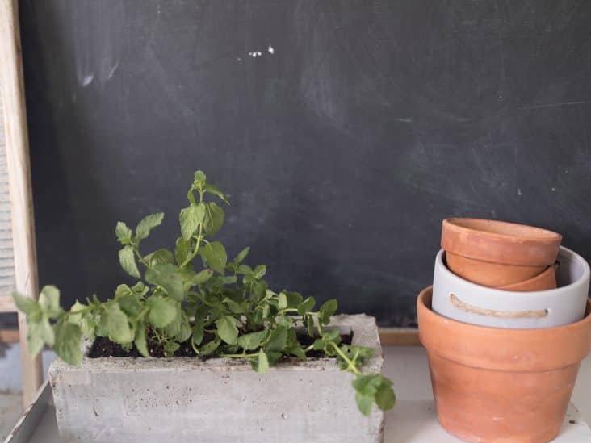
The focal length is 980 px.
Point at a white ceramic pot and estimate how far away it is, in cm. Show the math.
Position in the image: (515, 302)
Opposite edges: (432, 302), (586, 295)
Size in pixels = √((586 - 432)² + (302 - 295)²) = 154 px
True size ≈ 14.1 cm
Distance = focal length × true size / size in pixels = 980 × 14.1 / 154 = 89.7 cm
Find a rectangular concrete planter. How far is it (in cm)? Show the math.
Position in the image: (219, 409)
Opposite edges: (57, 409), (380, 411)
Size in pixels = √((380 - 57)² + (411 - 409)²) = 323 px
True size ≈ 29.9 cm
Distance = focal length × true size / size in pixels = 980 × 29.9 / 323 = 90.7 cm
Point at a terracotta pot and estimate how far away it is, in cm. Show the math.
Position in the image: (501, 377)
Opposite edges: (430, 369), (574, 383)
Size in pixels = √((574 - 430)² + (383 - 369)²) = 145 px
True size ≈ 13.5 cm
Distance = focal length × true size / size in pixels = 980 × 13.5 / 145 = 91.2 cm
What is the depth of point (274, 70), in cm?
102.4
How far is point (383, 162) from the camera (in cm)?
103.9
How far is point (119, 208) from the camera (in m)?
1.079
